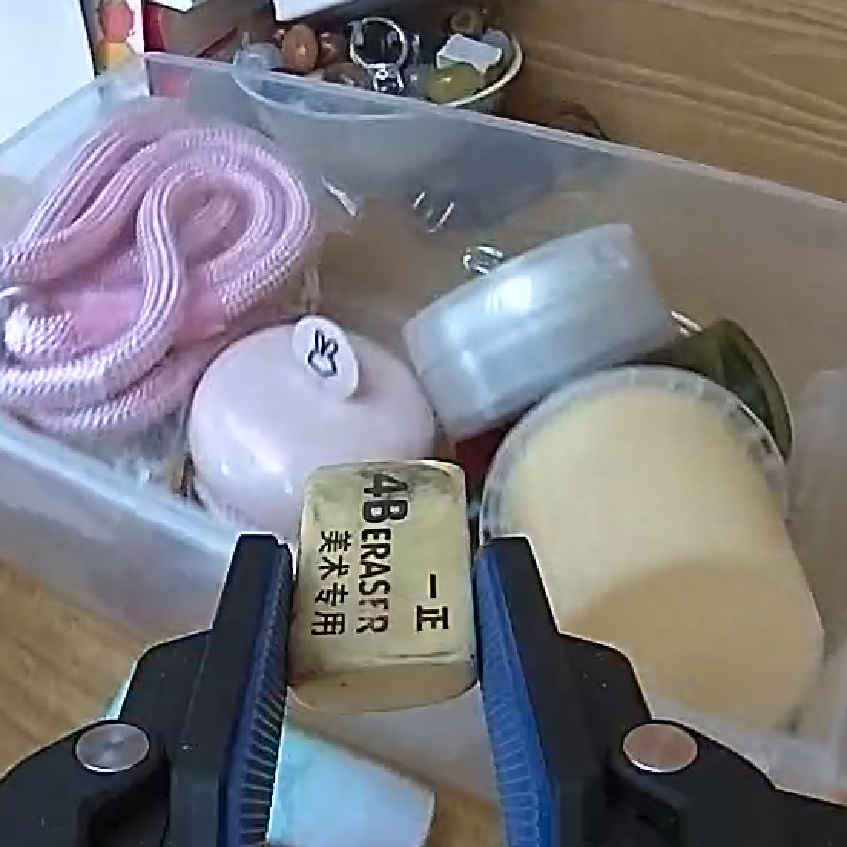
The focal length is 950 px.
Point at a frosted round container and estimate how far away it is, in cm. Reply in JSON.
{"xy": [533, 322], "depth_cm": 20.5}
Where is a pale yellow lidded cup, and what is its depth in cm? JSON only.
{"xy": [657, 527], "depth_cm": 15.3}
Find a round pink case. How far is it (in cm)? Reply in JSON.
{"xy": [304, 415], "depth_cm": 21.8}
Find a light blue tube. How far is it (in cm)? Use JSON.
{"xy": [350, 797], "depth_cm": 17.4}
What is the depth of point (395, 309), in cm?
31.5
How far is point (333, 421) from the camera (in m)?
0.218
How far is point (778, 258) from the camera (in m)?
0.246
